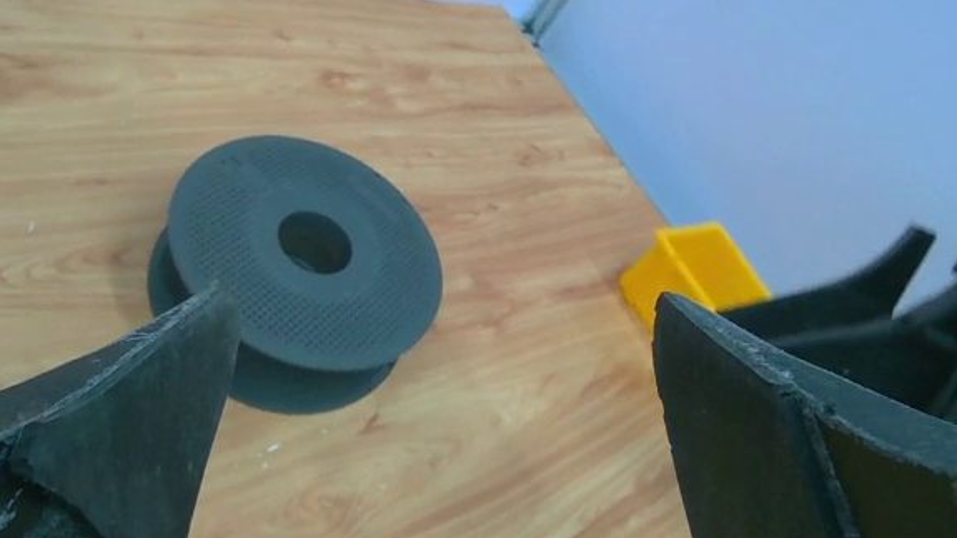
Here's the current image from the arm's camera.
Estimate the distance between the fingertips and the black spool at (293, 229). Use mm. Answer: The gap is 381 mm.
